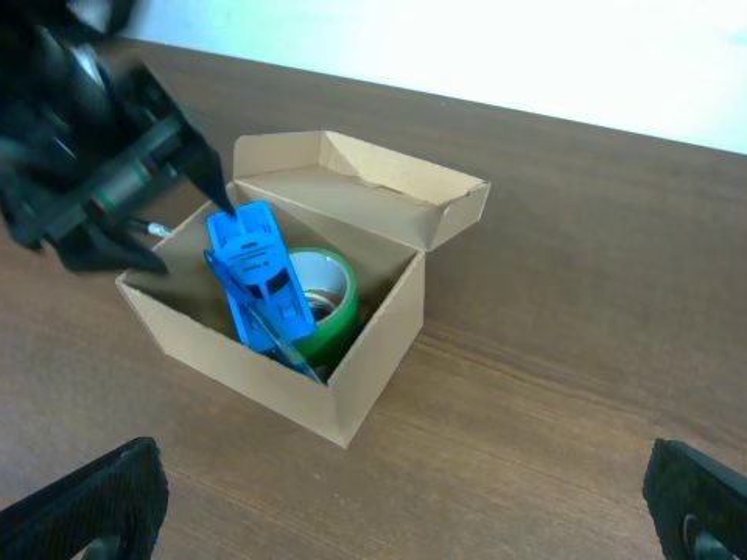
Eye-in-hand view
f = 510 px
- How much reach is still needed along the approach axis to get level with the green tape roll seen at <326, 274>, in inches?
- 12.7 inches forward.
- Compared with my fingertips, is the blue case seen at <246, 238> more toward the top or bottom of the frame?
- The blue case seen at <246, 238> is nearer the top of the frame than the fingertips.
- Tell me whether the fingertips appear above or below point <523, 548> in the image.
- The fingertips appear above point <523, 548> in the image.
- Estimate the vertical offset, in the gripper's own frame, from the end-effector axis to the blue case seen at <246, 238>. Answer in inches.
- The up/down move of the end effector in its own frame that lines it up with the blue case seen at <246, 238> is 2.6 inches down.
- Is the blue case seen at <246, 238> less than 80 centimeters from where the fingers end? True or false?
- True
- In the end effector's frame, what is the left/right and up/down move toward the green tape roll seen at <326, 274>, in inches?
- It's 2.9 inches to the left and 4.2 inches down in the gripper's frame.
